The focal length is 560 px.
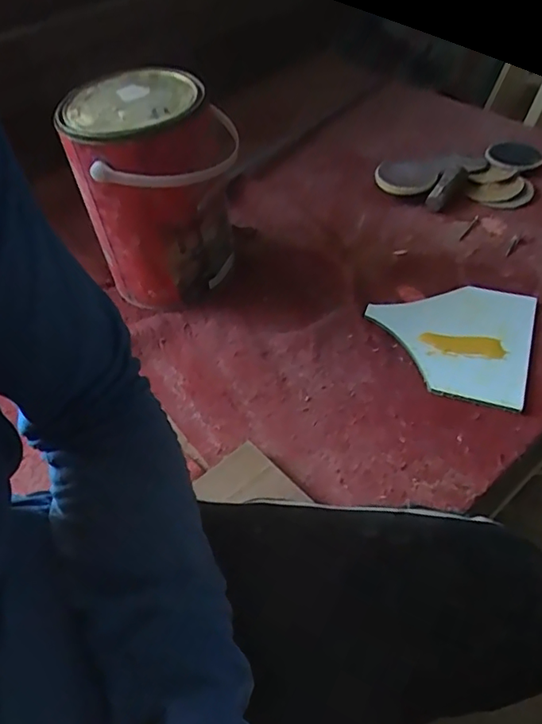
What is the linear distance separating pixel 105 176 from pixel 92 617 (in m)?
0.45

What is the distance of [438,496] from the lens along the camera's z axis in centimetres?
56.2

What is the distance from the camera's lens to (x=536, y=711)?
1038mm

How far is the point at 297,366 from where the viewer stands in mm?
676

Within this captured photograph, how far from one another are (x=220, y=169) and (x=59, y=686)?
1.606 feet

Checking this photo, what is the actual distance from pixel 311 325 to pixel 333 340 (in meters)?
0.04

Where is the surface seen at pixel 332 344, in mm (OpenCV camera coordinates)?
(77, -21, 700)

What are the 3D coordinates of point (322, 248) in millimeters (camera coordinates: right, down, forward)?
(73, -160, 793)

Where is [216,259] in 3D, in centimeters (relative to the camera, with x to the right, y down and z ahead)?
(-7.1, -13.3, 72.9)

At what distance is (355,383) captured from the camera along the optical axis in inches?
25.84

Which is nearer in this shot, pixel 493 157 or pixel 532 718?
pixel 493 157

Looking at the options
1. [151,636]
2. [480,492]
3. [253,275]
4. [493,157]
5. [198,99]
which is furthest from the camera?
[493,157]

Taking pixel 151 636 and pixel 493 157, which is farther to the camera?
pixel 493 157

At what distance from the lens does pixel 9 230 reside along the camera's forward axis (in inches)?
10.53

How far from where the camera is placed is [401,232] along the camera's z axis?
800 mm

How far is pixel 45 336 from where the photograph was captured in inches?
11.77

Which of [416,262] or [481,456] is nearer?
[481,456]

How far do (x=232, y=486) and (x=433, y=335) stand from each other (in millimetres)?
303

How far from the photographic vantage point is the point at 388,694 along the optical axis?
0.41 metres

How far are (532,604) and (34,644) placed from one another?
0.34m

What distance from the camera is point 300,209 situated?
0.85 m

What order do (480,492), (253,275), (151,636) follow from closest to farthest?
(151,636)
(480,492)
(253,275)
